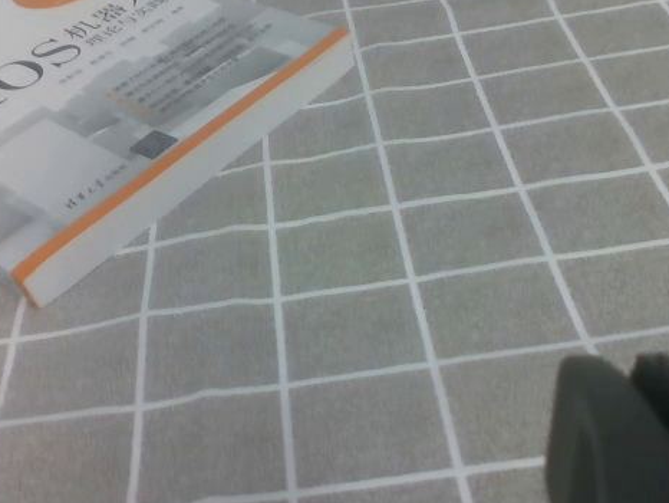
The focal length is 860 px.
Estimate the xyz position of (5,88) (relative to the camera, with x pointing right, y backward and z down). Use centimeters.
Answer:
(-14.4, -37.6, -7.2)

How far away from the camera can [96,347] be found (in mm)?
287

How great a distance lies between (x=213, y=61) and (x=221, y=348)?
0.486 ft

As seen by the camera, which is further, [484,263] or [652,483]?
[484,263]

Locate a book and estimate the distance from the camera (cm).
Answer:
[99, 94], 36.3 cm

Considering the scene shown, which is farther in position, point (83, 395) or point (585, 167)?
point (585, 167)

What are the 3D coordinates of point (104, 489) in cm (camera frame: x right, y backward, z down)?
(-6.6, -24.8, 6.8)

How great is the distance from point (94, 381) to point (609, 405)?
0.21m

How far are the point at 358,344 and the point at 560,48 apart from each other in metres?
0.18

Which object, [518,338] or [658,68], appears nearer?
[518,338]

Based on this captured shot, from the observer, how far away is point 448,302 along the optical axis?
0.924ft

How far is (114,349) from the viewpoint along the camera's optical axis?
0.28 m

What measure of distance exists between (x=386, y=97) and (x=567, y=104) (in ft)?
0.24

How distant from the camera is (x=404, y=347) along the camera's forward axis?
27.0 centimetres

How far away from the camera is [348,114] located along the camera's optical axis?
36.4 centimetres

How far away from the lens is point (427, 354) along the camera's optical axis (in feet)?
0.88

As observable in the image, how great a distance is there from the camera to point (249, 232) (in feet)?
1.04

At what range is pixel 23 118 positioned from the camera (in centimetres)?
35.5
